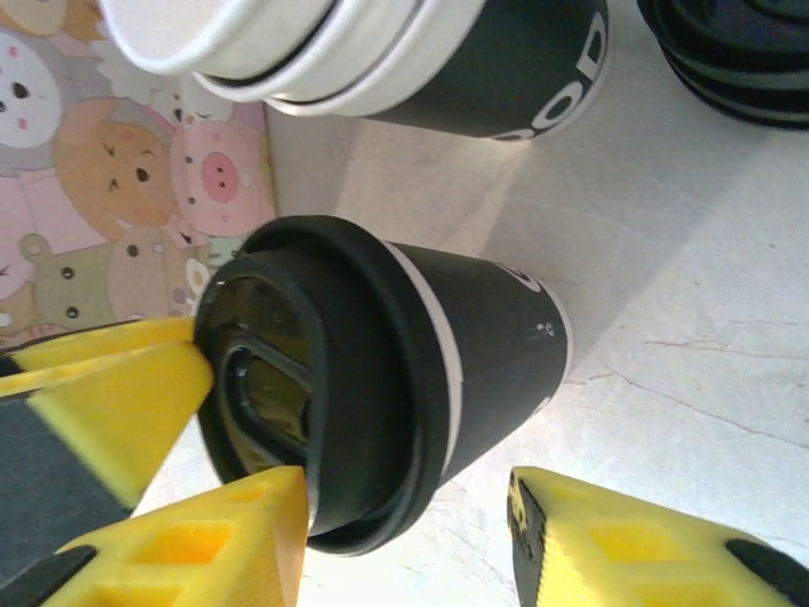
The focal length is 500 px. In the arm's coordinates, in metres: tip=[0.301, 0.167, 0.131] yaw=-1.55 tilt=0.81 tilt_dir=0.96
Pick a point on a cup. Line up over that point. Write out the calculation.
Cup: pixel (419, 367)
Where the gripper would land: (441, 476)
Gap right in the image ≈ -0.005 m
Gap up in the image ≈ 0.022 m
Image right, in the arm's axes = (cos(yaw), sin(yaw)) = (cos(-1.55), sin(-1.55)) = (0.021, -1.000)
Image up, in the arm's axes = (-sin(yaw), cos(yaw)) = (1.000, 0.021)
Move = gap right * image right + gap up * image up = -0.005 * (0.021, -1.000) + 0.022 * (1.000, 0.021) = (0.022, 0.005) m
New position = tip + move = (0.301, 0.167) + (0.022, 0.005) = (0.323, 0.172) m
Length of the move = sqrt(0.022^2 + 0.005^2) = 0.023 m
Lined up before the move (within 0.02 m)? 0.023 >= 0.02, so no
